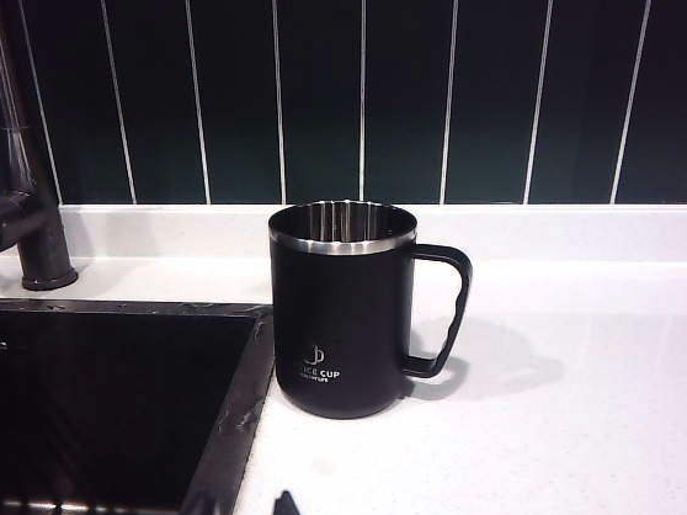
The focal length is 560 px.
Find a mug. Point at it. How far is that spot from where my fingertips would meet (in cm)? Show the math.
Where the fingertips would meet: at (247, 512), depth ~ 9.6 cm
Mug: at (344, 255), depth ~ 28.4 cm
Ahead = object depth - fingertip depth = 28.4 - 9.6 = 18.8 cm
Right of the fingertips ~ 3.1 cm
Down from the fingertips ~ -5.7 cm
Straight-line distance = sqrt(ahead**2 + right**2 + down**2) = sqrt(18.8**2 + 3.1**2 + (-5.7)**2) = 19.9 cm
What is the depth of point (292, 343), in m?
0.321
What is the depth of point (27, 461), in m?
0.523
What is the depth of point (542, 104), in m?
0.497
